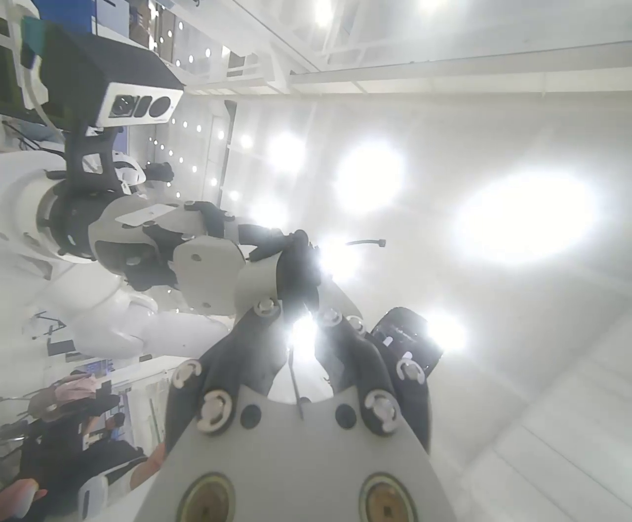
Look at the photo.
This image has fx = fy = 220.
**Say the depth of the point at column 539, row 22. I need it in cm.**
280.8 cm

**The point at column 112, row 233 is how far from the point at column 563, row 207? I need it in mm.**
4585 mm

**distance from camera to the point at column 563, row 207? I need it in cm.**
293.2 cm

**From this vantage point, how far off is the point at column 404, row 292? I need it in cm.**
400.8 cm

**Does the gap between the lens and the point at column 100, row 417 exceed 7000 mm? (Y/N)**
N

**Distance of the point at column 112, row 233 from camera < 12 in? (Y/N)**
Y

